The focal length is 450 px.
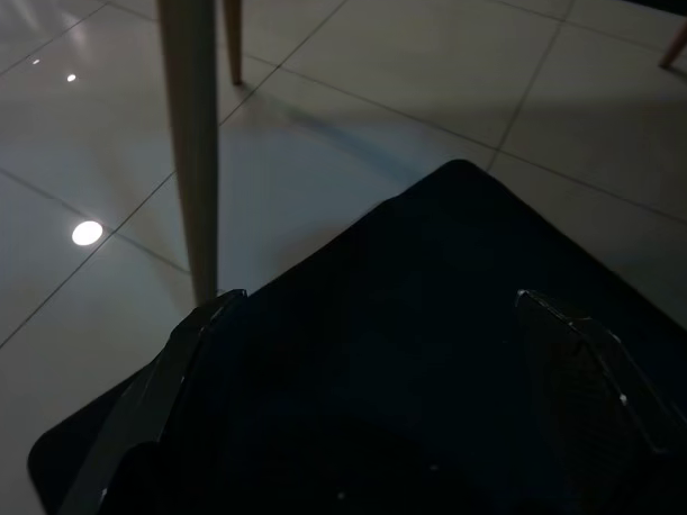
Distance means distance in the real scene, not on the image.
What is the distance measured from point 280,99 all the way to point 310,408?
75.3cm

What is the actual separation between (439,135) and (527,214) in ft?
0.933

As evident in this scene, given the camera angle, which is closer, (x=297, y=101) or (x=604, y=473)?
(x=604, y=473)

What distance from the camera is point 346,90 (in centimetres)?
113.6

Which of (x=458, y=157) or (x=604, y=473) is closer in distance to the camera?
(x=604, y=473)

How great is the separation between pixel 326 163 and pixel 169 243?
1.245ft

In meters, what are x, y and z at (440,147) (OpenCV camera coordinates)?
(0.228, -0.259, 1.042)

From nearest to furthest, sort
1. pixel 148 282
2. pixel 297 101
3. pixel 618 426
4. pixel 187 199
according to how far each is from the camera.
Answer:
pixel 618 426 → pixel 187 199 → pixel 148 282 → pixel 297 101

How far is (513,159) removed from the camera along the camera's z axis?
1027 millimetres

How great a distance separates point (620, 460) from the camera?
0.067 metres

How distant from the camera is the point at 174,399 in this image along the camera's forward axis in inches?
2.72

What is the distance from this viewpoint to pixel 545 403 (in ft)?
0.289

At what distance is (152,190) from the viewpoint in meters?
0.989

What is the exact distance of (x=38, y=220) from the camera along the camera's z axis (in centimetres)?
95.1

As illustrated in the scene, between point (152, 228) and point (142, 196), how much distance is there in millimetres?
94

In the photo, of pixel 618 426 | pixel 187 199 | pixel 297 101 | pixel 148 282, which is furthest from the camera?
pixel 297 101

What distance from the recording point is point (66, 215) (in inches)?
37.68

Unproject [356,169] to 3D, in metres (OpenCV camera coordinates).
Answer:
(0.034, -0.202, 1.012)

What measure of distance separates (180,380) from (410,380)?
0.734m

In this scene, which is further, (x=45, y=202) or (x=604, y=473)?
(x=45, y=202)

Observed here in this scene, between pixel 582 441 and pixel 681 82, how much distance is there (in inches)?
57.18

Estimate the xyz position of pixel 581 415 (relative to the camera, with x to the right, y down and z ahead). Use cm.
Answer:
(4.2, 2.7, 7.8)

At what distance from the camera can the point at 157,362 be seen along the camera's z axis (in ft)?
0.270
